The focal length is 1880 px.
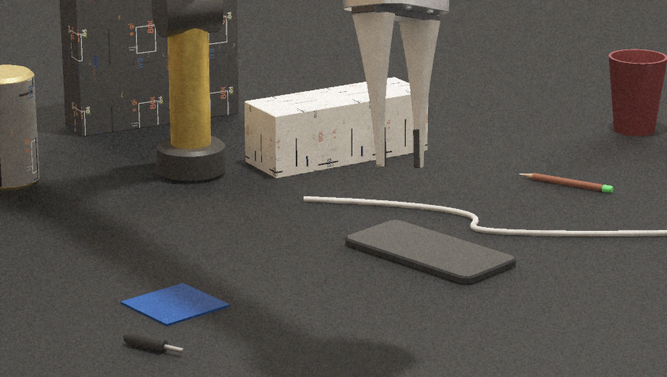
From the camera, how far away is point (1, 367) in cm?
154.9

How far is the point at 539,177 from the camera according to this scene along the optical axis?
2009 millimetres

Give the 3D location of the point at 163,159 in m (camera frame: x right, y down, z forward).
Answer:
(-0.182, -0.032, 2.009)

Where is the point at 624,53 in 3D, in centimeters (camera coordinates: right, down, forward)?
(34.0, -15.8, 219.3)

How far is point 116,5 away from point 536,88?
1.832 feet

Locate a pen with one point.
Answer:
[569,182]

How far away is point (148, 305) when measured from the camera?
5.480ft

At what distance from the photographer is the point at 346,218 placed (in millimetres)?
1899

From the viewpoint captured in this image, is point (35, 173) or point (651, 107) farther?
point (651, 107)

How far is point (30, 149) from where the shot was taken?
1.98 m

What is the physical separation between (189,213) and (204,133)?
12.7 cm

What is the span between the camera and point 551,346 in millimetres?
1588

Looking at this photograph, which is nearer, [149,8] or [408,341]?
[408,341]

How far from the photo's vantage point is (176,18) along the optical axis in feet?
6.40

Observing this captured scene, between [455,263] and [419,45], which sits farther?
[455,263]

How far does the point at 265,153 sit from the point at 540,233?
345mm

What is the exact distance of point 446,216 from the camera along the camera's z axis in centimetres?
190.5

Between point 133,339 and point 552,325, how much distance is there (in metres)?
0.36
